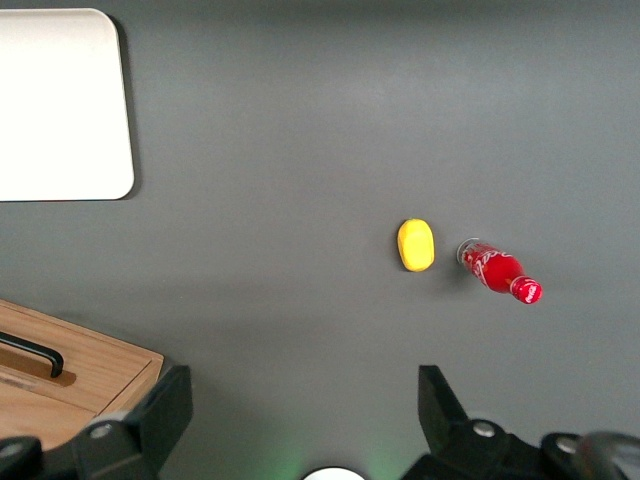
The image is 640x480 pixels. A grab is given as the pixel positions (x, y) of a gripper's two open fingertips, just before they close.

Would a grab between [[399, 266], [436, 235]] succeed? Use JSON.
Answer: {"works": true}

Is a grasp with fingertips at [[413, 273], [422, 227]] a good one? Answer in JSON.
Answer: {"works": false, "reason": "finger_hits_object"}

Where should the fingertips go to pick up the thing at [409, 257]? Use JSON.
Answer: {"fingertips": [[391, 244], [437, 241]]}

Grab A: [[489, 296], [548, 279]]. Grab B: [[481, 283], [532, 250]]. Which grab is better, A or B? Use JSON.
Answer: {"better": "A", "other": "misses"}

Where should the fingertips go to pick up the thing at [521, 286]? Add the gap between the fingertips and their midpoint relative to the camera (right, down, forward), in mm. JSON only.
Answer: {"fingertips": [[490, 297], [541, 264]], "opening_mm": 69, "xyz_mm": [226, 48, 453]}

